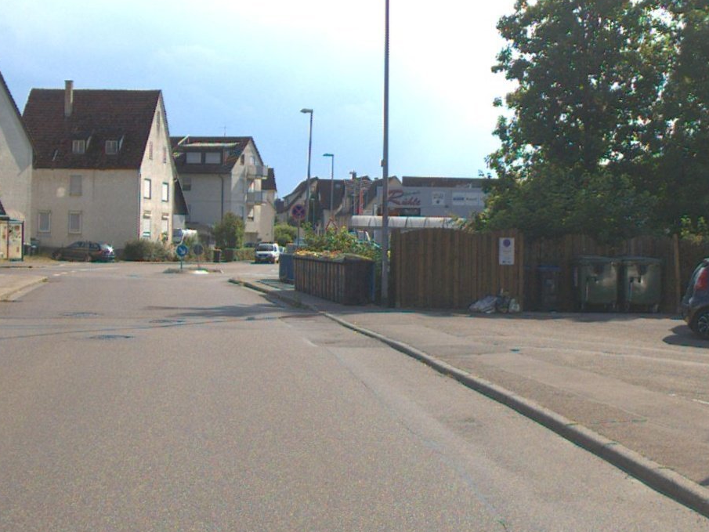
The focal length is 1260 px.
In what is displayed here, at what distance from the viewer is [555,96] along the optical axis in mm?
40428

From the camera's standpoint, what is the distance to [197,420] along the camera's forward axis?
37.9 ft

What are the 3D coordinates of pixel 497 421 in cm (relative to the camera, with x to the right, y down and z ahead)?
(131, 136, 1163)

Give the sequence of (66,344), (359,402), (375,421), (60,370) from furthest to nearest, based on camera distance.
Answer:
(66,344) → (60,370) → (359,402) → (375,421)

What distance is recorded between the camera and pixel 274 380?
48.3 feet

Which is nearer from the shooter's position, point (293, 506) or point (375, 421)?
point (293, 506)

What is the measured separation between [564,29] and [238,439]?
108ft

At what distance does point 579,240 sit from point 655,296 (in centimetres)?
243

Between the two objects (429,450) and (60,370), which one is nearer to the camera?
(429,450)

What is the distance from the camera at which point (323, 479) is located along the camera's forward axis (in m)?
8.82

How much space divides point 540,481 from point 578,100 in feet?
107

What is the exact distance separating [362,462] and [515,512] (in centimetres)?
188

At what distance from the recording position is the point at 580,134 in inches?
1553

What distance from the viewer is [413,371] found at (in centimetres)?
1588

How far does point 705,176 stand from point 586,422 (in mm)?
28126

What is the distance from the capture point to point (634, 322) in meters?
26.2

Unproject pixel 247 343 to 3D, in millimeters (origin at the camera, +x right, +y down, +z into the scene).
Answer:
(-1648, 1145, 19687)

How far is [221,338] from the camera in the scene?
2057 cm

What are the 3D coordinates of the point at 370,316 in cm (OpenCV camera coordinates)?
(35, 98, 2600)

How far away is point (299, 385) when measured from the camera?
14.2 m

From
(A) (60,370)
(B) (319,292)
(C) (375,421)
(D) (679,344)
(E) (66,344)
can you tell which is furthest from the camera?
(B) (319,292)

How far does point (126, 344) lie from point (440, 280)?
11517 mm

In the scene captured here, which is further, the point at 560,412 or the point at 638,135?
the point at 638,135
